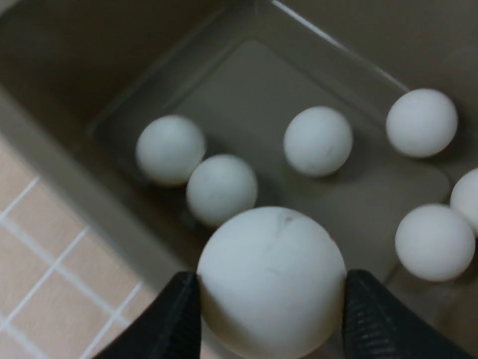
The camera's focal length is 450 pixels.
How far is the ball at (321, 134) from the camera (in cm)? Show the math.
Physical size ~ 4.1 cm
Edge pixels: (302, 173), (334, 109)
Size in pixels = sqrt((334 - 302)**2 + (173 - 109)**2) = 72 px
Distance from the camera = focal length * physical size / size in pixels = 450 * 4.1 / 72 = 25.6 cm
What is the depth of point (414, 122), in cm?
26.8
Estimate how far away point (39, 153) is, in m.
0.187
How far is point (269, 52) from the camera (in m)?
0.317
